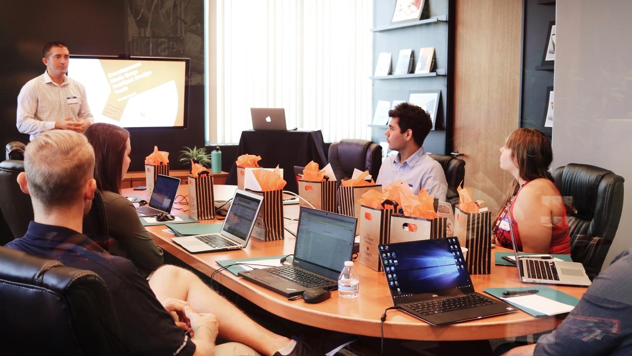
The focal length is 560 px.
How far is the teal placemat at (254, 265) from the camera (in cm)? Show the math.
Edge pixels: (216, 262), (286, 256)
True size ≈ 28.5 cm
Size in the image = sqrt((286 - 216)^2 + (262 - 256)^2) = 70 px
Depth = focal length * true size / size in the image = 560 * 28.5 / 70 = 228.0 cm
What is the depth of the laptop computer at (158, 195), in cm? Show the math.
Edge pixels: (165, 175), (151, 216)
True size ≈ 26.3 cm
Size in the image = sqrt((165 - 151)^2 + (216 - 175)^2) = 43 px
Depth = focal length * true size / size in the image = 560 * 26.3 / 43 = 342.5 cm
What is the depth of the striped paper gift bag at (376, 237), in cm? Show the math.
Edge pixels: (382, 208), (376, 271)
True size ≈ 24.0 cm
Size in the image = sqrt((382 - 376)^2 + (271 - 208)^2) = 63 px
Depth = focal length * true size / size in the image = 560 * 24.0 / 63 = 213.3 cm
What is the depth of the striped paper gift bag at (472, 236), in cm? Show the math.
Edge pixels: (480, 208), (480, 274)
True size ≈ 24.6 cm
Size in the image = 274 - 208 = 66 px
Depth = focal length * true size / size in the image = 560 * 24.6 / 66 = 208.7 cm
